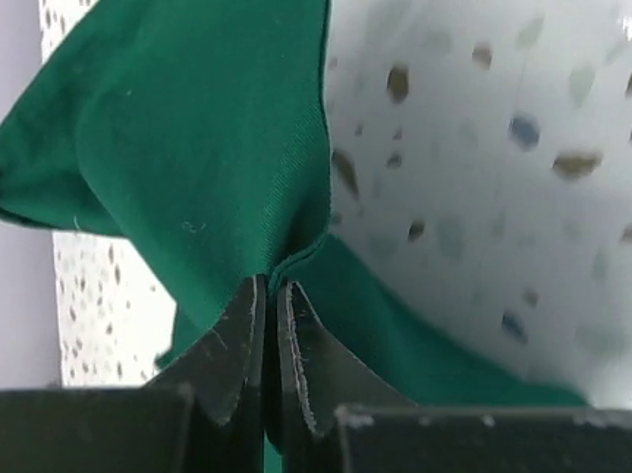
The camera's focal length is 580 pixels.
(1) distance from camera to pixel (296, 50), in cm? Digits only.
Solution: 18.7
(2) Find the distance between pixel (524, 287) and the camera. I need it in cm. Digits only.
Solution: 27.1
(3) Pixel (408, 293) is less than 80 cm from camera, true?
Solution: yes
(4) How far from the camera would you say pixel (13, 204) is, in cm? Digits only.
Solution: 31.3
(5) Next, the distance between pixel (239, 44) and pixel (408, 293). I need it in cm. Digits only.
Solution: 17.2
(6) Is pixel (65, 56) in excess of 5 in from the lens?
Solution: yes
